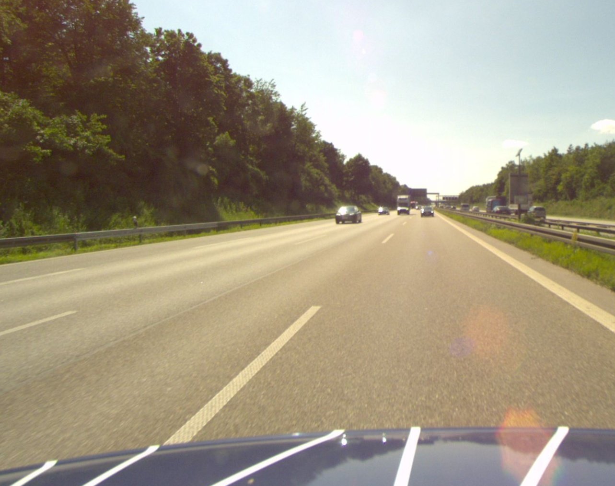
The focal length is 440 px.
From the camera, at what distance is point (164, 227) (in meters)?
30.9

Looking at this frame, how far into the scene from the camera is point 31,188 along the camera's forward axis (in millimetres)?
26030

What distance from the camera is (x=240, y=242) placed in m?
23.2

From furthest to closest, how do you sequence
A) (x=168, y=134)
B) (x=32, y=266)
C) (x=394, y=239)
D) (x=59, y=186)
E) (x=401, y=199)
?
(x=401, y=199) → (x=168, y=134) → (x=59, y=186) → (x=394, y=239) → (x=32, y=266)

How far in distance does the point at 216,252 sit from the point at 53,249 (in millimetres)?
8829

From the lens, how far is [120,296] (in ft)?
32.4

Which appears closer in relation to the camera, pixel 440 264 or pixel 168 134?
pixel 440 264

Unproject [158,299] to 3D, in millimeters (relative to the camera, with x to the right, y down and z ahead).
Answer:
(-2585, 1026, 9232)

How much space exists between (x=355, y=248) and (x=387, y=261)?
15.3ft

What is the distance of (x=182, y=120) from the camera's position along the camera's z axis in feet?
147

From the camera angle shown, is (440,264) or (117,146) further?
(117,146)

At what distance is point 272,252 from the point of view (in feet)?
56.2

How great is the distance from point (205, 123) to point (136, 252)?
2645cm

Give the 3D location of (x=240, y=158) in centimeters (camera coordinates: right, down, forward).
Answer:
(-651, -924, 4986)

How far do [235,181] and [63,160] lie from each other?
27193 mm

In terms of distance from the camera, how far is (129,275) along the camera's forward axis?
12962mm

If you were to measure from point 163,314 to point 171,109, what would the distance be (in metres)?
37.7

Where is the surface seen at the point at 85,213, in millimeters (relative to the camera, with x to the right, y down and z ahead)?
(-11071, -1683, 26650)

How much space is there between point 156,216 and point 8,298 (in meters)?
21.6

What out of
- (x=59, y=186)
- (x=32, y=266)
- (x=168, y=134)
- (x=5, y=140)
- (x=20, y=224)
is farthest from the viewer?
(x=168, y=134)

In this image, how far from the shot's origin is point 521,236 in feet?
53.2

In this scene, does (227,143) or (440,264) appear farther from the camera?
(227,143)

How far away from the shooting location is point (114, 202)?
29.9 m
